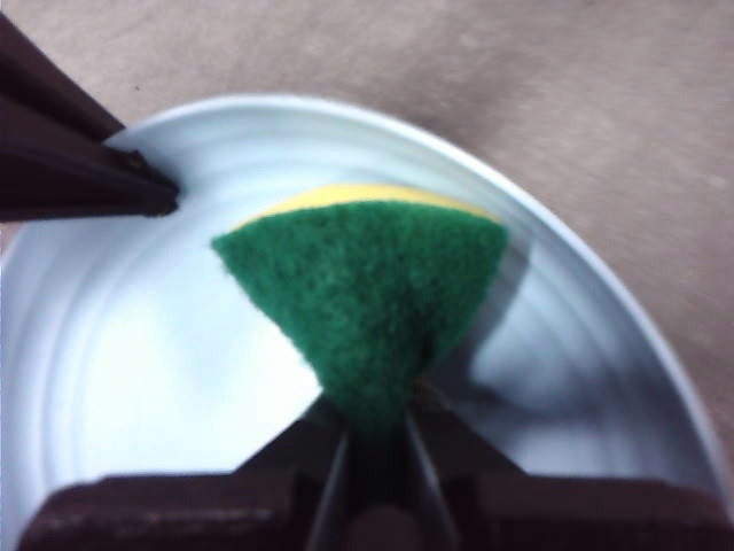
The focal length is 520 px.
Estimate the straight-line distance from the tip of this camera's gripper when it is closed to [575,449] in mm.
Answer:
60

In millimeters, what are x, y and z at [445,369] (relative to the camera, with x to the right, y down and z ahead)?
(21, 29, 155)

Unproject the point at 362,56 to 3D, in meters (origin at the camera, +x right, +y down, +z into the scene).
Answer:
(-0.010, -0.157, 0.375)

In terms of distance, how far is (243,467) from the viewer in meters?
0.08

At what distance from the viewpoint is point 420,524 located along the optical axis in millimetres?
101

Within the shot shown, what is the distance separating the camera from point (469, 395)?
0.510 feet

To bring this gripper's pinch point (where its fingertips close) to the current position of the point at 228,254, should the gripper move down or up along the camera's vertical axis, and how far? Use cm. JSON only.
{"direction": "up", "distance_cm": 3.1}

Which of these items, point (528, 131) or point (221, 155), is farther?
point (528, 131)

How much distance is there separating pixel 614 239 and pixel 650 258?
0.02 m

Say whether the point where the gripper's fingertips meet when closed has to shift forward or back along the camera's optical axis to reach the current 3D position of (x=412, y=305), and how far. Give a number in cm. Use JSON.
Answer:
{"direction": "back", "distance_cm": 2.2}

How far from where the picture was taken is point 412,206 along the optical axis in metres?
0.11

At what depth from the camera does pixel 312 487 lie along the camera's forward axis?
72 mm

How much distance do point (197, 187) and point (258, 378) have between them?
73 mm

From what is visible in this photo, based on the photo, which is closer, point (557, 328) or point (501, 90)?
point (557, 328)

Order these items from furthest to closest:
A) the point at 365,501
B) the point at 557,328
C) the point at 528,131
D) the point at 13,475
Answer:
the point at 528,131 > the point at 13,475 > the point at 557,328 > the point at 365,501

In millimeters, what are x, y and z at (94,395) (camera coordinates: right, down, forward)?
(-100, 43, 185)

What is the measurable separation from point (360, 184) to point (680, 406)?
0.306 feet

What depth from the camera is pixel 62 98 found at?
12.1 cm

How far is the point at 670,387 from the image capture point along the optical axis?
0.391 feet

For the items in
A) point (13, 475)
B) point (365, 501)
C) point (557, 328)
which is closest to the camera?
point (365, 501)

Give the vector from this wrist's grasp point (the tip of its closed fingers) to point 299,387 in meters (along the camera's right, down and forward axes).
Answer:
(-0.028, 0.016, 0.057)

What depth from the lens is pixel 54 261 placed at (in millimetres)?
168

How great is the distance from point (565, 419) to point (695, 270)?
20.5 cm

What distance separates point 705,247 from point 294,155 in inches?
10.42

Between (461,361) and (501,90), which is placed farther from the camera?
(501,90)

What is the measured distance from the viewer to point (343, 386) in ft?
0.35

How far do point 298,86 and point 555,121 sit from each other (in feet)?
0.59
